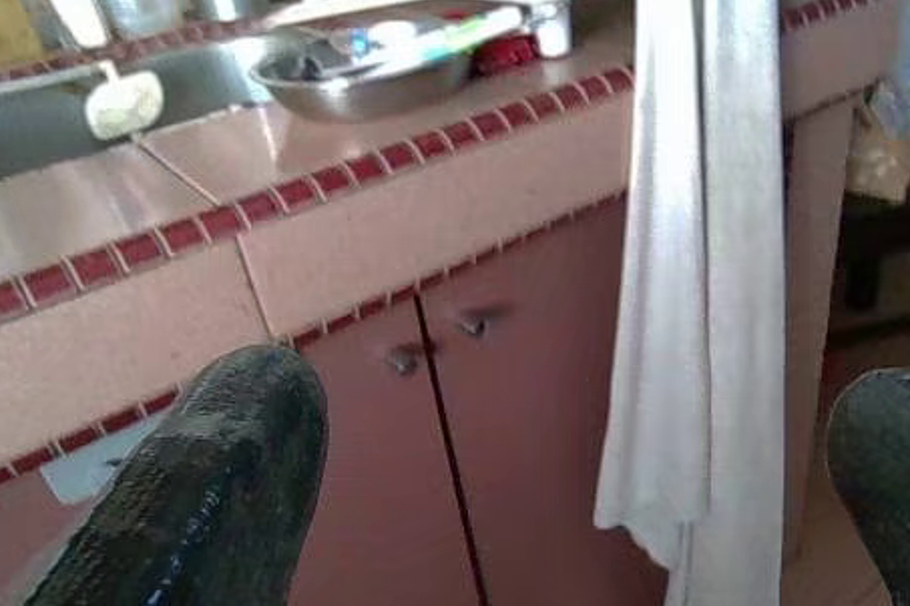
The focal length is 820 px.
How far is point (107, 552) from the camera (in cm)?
6.0
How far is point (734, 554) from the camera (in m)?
0.67
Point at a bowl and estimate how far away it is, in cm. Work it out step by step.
Pixel: (388, 89)
Opposite edges: (263, 85), (458, 88)
Size in pixels = √((458 − 263)² + (88 − 85)²) = 195 px
True size ≈ 11.2 cm
Distance from the camera = focal length × true size ÷ size in pixels = 820 × 11.2 ÷ 195 = 47.1 cm
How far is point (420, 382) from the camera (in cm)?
54.7
